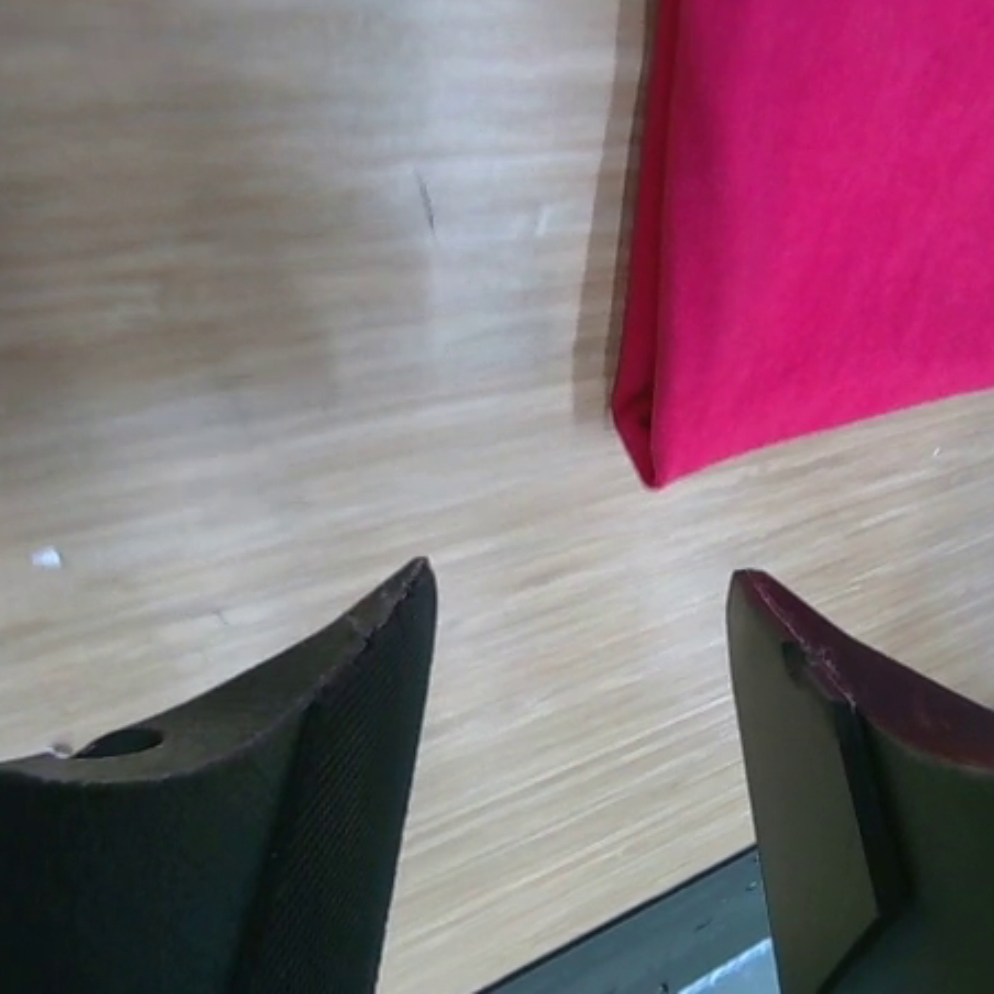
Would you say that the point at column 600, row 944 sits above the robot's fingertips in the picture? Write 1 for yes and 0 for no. 0
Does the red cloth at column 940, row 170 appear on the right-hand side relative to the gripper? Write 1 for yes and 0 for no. 1
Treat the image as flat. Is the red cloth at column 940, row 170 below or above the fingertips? above
